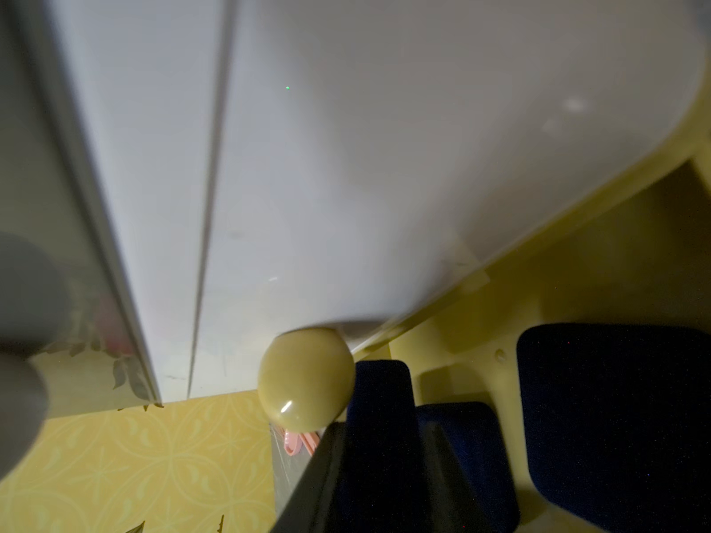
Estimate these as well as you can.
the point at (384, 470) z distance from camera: 7.6 centimetres
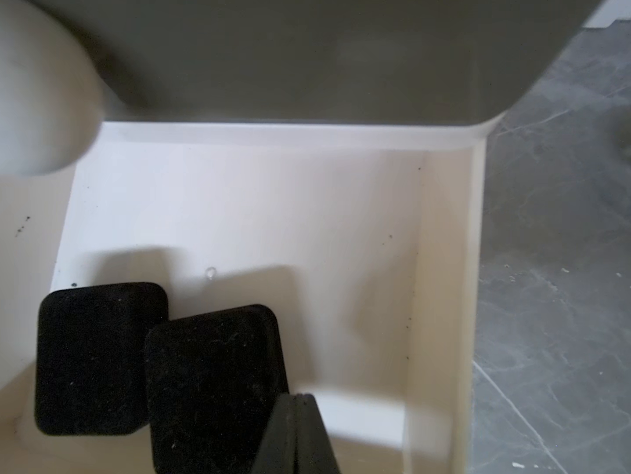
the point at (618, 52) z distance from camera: 22.7 centimetres
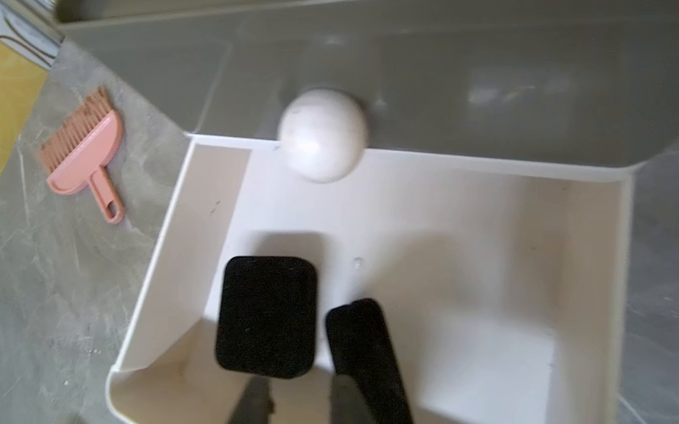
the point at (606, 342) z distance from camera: 12.2 centimetres
